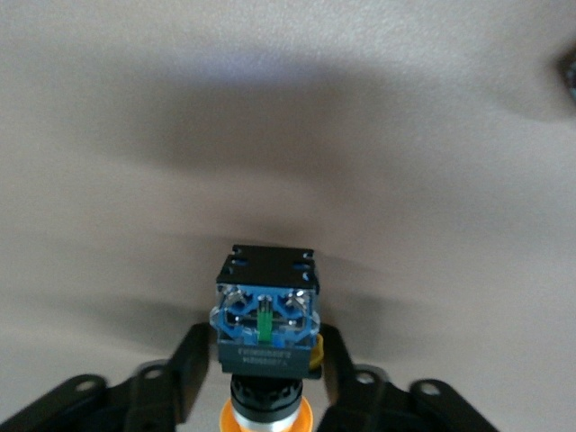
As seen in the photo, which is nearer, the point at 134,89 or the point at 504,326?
the point at 134,89

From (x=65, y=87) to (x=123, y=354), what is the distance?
11.7cm

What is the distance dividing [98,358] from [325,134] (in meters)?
0.147

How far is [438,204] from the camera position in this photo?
12.7 centimetres

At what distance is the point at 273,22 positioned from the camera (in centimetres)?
10.7

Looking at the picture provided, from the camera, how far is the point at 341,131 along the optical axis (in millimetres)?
119

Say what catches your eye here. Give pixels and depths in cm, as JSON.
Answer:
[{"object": "yellow button", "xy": [265, 315], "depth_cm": 11.8}]

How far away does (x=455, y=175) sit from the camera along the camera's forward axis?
12.3 centimetres

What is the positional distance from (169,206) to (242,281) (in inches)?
1.68

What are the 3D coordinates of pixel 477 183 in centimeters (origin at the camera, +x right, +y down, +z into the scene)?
(6.7, -1.2, 12.3)

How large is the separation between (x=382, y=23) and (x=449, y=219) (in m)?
0.072

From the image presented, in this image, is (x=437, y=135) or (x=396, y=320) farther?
(x=396, y=320)

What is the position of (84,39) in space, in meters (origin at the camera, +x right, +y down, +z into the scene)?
(-0.066, -0.057, 0.111)

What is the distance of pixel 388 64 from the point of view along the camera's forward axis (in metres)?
0.110

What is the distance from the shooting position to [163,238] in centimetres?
13.7

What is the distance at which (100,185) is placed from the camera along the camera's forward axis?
0.426ft

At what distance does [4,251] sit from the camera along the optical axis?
14.2 centimetres

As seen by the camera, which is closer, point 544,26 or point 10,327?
point 544,26
